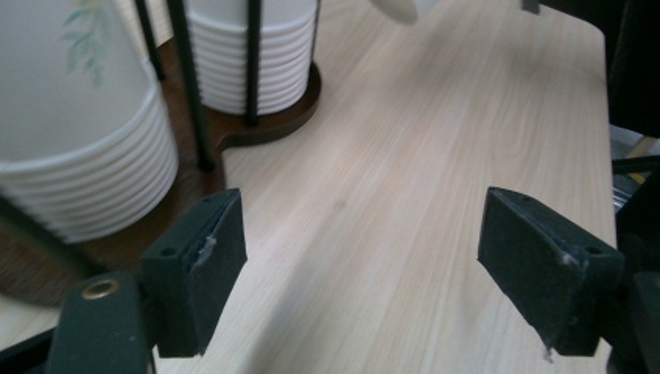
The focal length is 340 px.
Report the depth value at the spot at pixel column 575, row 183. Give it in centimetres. Approximately 22.6 centimetres.
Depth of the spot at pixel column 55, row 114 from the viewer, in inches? It's roughly 3.7 inches from the lens.
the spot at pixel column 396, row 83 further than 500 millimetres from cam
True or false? false
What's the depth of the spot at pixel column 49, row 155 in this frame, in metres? About 0.102 metres.
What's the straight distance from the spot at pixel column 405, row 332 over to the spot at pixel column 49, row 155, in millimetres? Looks like 146 millimetres.
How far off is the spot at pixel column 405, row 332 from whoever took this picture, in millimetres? It's roughly 147 millimetres from the lens.
